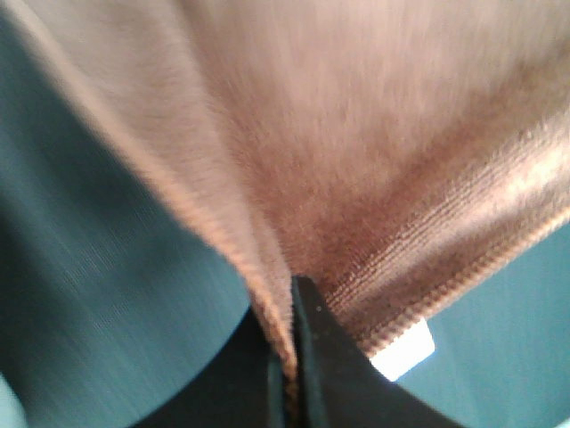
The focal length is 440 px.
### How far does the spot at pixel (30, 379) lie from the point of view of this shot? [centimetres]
21.2

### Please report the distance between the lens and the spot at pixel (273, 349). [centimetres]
8.2

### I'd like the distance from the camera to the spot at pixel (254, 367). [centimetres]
7.5

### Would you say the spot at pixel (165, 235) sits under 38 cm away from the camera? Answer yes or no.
Yes

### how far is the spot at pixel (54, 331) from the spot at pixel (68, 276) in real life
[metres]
0.028

